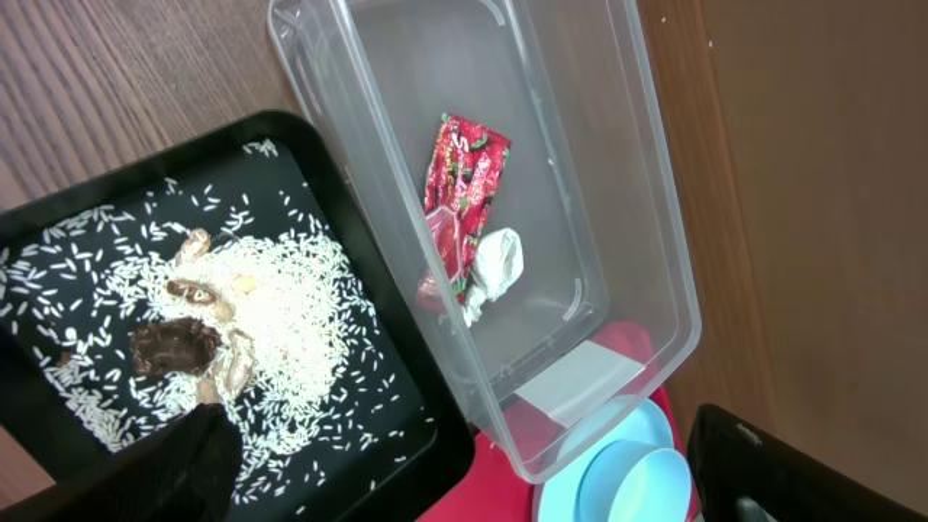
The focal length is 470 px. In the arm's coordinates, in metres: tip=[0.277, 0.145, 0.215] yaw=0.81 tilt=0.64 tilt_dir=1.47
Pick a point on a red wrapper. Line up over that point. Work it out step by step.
Red wrapper: pixel (471, 147)
Going straight down, the gripper lands at: (277, 288)
Gap right in the picture ≈ 0.129 m
Gap up in the picture ≈ 0.095 m
Picture right, in the arm's axes = (cos(yaw), sin(yaw)) = (cos(0.81), sin(0.81)) = (0.689, 0.724)
Picture up, in the arm's axes = (-sin(yaw), cos(yaw)) = (-0.724, 0.689)
Move = gap right × picture right + gap up × picture up = 0.129 × (0.689, 0.724) + 0.095 × (-0.724, 0.689) = (0.020, 0.159) m
Goal = tip + move = (0.277, 0.145) + (0.020, 0.159) = (0.297, 0.304) m
Distance to move = √(0.020² + 0.159²) = 0.160 m
Lined up already (within 0.02 m)? 0.160 ≥ 0.02, so no
